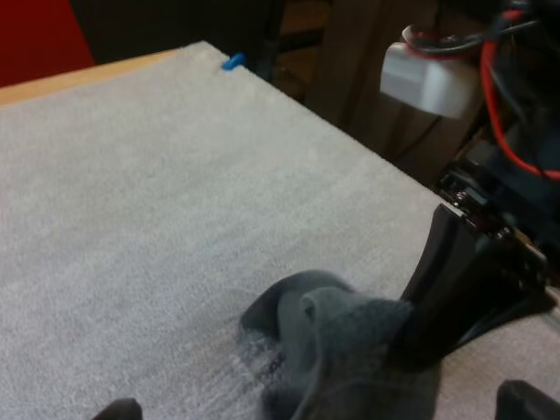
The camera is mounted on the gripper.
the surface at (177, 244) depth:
50.0 cm
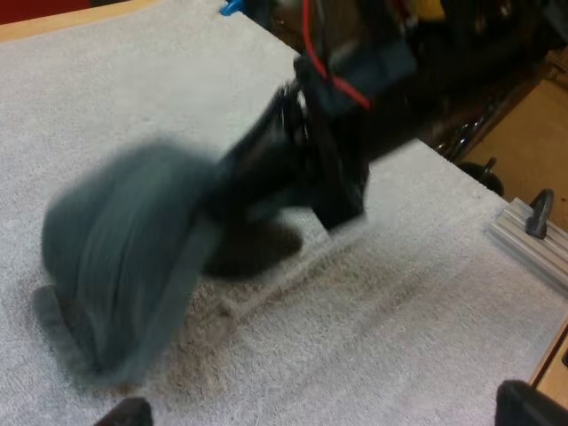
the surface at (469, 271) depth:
53.2 cm
